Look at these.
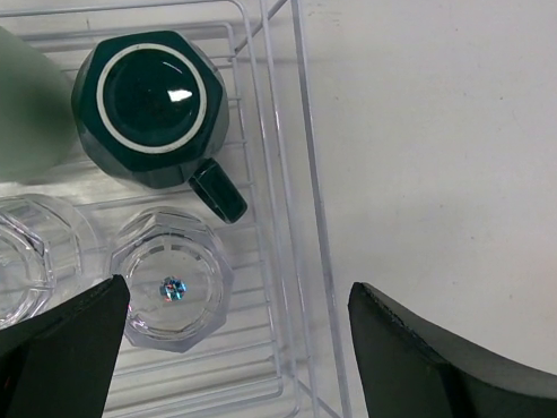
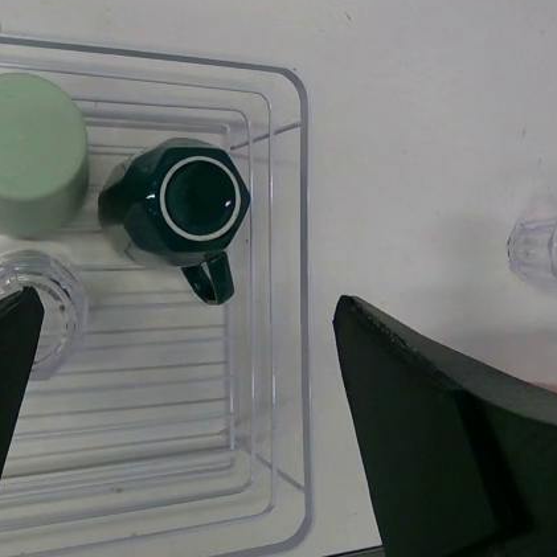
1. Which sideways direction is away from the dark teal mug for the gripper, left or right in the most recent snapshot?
right
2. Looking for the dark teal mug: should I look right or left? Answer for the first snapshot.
left
